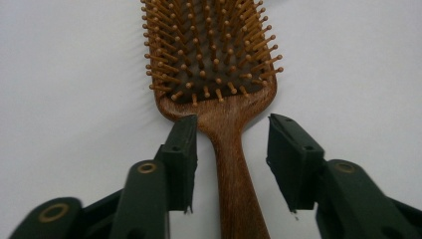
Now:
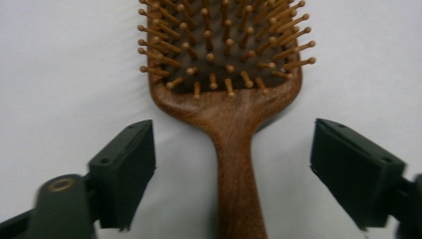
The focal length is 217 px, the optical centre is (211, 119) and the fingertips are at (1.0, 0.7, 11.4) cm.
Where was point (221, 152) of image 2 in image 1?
[218, 146]
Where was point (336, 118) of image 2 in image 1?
[307, 114]
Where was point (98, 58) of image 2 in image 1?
[110, 82]
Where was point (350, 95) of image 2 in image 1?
[318, 94]
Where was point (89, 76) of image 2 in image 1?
[104, 97]
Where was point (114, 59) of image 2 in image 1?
[124, 81]
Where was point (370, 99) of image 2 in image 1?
[334, 96]
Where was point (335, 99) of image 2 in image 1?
[306, 98]
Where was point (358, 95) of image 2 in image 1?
[325, 93]
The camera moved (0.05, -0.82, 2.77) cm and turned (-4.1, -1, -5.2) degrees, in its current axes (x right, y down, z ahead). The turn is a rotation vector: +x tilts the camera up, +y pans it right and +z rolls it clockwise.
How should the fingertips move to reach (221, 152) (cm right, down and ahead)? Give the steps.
In image 1: (218, 146)
Lens distortion: small
With the camera's turn undone = (218, 146) rotated by (4.1, 1, 5.2) degrees = (220, 131)
Parallax in y = 131 - 152 = -21 px
Pixels from centre = 131 - 119 = 12 px
Depth = (focal length · move down - pixels from centre · move ahead) / parallax = (217 · (-0.82) - 12 · 2.77) / (-21) = (-177.94 - 33.24) / (-21) = -211.18 / (-21) = 10.1 cm
Right of the camera = (x - centre x) · depth / focal length = (221 - 211) · 10.1 / 217 = 0.5 cm
Down from the camera = (y - centre y) · depth / focal length = (152 - 119) · 10.1 / 217 = 1.5 cm
Offset = (right, down, depth) - fingertips = (0.5, 1.5, 10.1) - (1.0, 0.7, 11.4) = (-0.5, 0.8, -1.3) cm
Between the fingers? yes
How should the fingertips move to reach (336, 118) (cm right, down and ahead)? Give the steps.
In image 1: (307, 114)
Lens distortion: small
With the camera's turn undone = (307, 114) rotated by (4.1, 1, 5.2) degrees = (313, 107)
Parallax in x = 313 - 336 = -23 px
Pixels from centre = 313 - 211 = 102 px
Depth = (focal length · move right - pixels from centre · move ahead) / parallax = (217 · 0.05 - 102 · 2.77) / (-23) = (10.85 - 282.54) / (-23) = -271.69 / (-23) = 11.8 cm
Right of the camera = (x - centre x) · depth / focal length = (336 - 211) · 11.8 / 217 = 6.8 cm
Down from the camera = (y - centre y) · depth / focal length = (118 - 119) · 11.8 / 217 = -0.1 cm
Offset = (right, down, depth) - fingertips = (6.8, -0.1, 11.8) - (1.0, 0.7, 11.4) = (5.8, -0.8, 0.4) cm
Between the fingers? no
